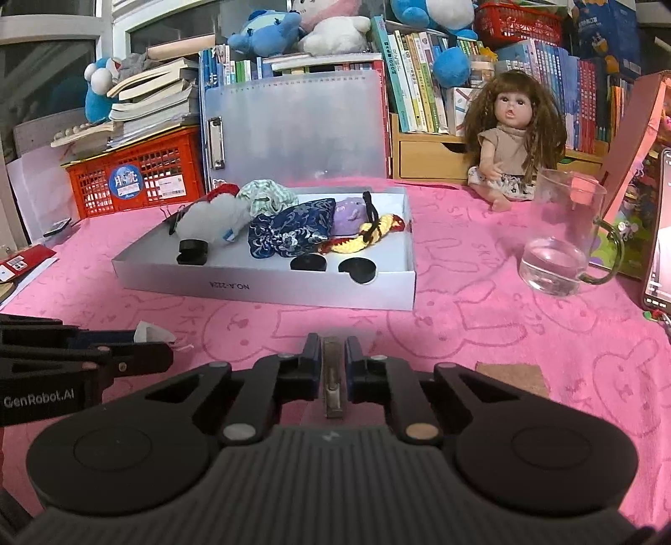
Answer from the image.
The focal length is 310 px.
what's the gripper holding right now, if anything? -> a small, narrow metallic-looking piece
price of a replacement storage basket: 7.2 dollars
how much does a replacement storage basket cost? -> a replacement storage basket costs 7.2 dollars.
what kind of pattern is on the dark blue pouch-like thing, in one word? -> paisley
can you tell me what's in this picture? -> a black gripper faces a pink cloth-covered table with a shallow white box of small items, a glass mug and a long-haired doll, with books and plush toys behind.
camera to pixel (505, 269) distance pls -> About 26.7cm.
